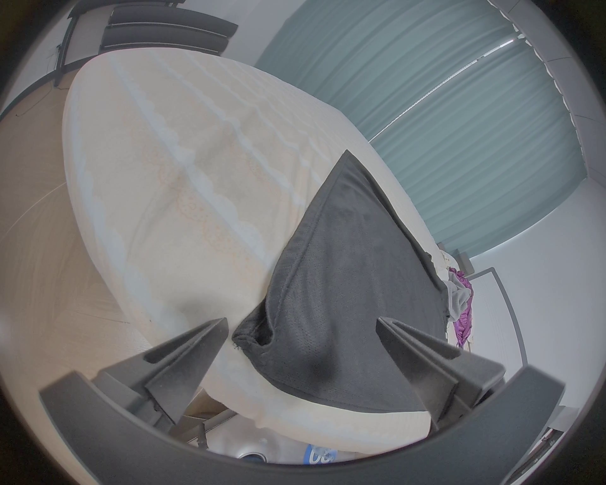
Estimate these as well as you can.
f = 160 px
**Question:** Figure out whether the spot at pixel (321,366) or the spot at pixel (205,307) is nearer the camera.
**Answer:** The spot at pixel (205,307).

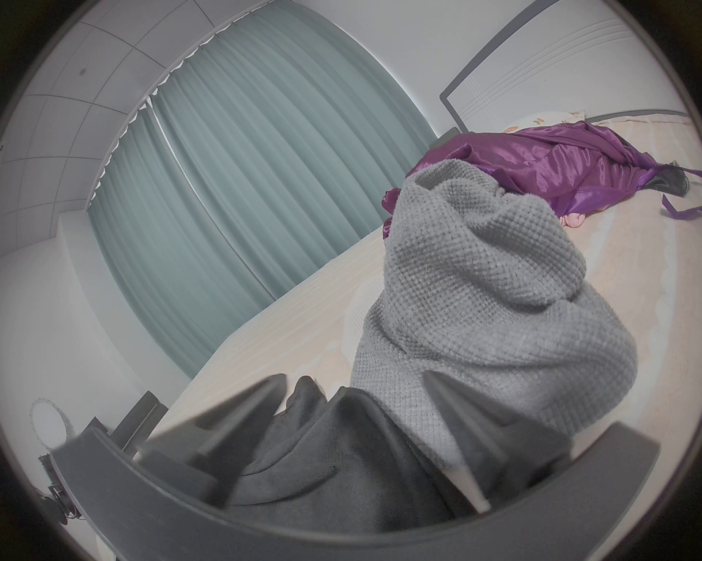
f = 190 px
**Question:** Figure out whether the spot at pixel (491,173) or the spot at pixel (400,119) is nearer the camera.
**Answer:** The spot at pixel (491,173).

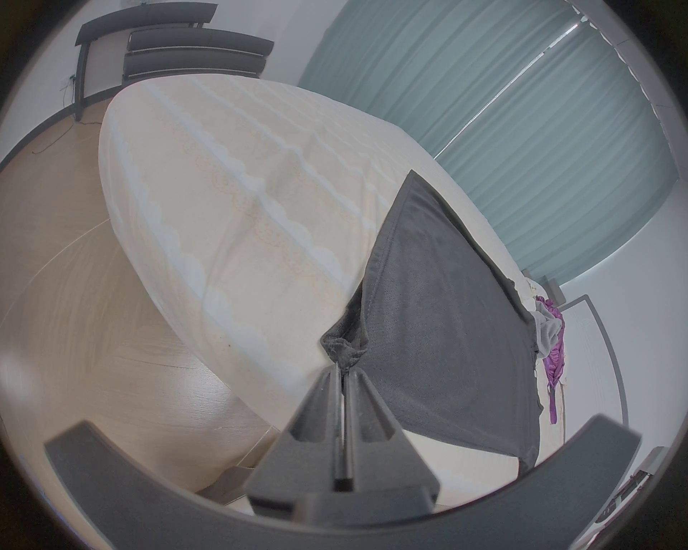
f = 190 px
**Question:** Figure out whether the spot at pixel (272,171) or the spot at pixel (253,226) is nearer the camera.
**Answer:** The spot at pixel (253,226).

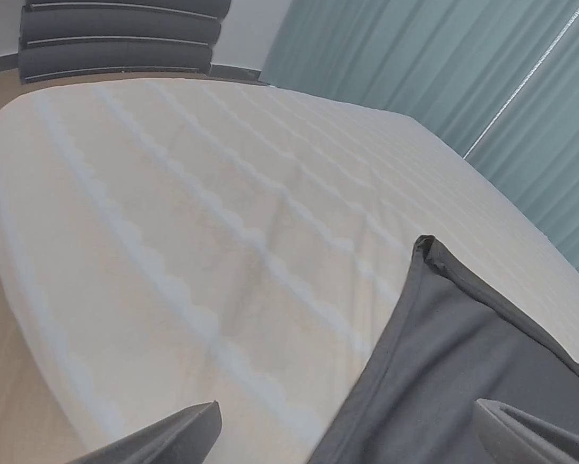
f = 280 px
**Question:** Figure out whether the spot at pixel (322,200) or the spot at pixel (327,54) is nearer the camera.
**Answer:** The spot at pixel (322,200).

